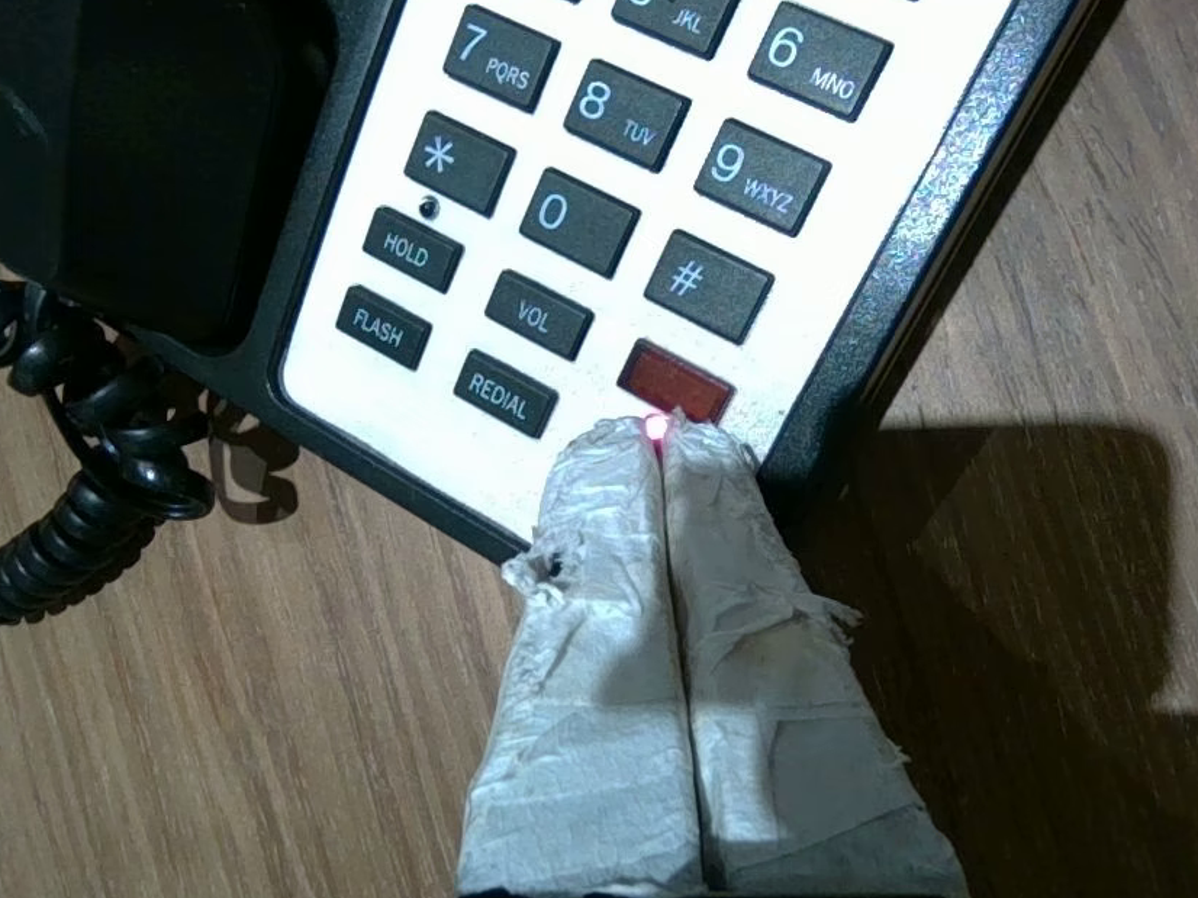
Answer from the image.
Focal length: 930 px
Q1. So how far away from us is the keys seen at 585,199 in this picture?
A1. Approximately 12.7 centimeters

